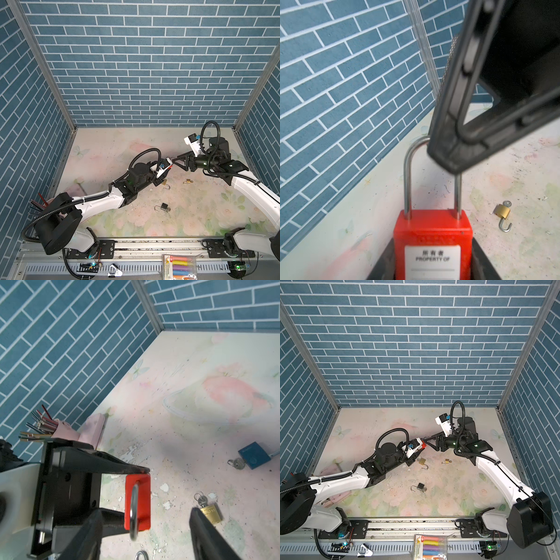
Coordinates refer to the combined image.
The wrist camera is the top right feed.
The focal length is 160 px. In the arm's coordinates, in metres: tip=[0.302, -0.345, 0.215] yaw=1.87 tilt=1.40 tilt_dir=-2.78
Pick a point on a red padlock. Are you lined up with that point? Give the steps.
Red padlock: at (433, 232)
Where the gripper would land, going straight down: (430, 244)
Error right in the image ≈ 0.009 m
Error up in the image ≈ -0.005 m (measured in the arm's xy plane; from this camera angle, the point appears above the landing spot)
Image right, in the arm's axes = (cos(yaw), sin(yaw)) = (cos(1.87), sin(1.87)) = (-0.295, 0.956)
Image up, in the arm's axes = (-sin(yaw), cos(yaw)) = (-0.956, -0.295)
Move = error right × image right + error up × image up = 0.009 × (-0.295, 0.956) + (-0.005) × (-0.956, -0.295) = (0.002, 0.010) m
Target = tip + move = (0.302, -0.345) + (0.002, 0.010) = (0.304, -0.335) m
Length of the move = √(0.002² + 0.010²) = 0.010 m
Lined up (within 0.02 m)? 0.010 < 0.02, so yes
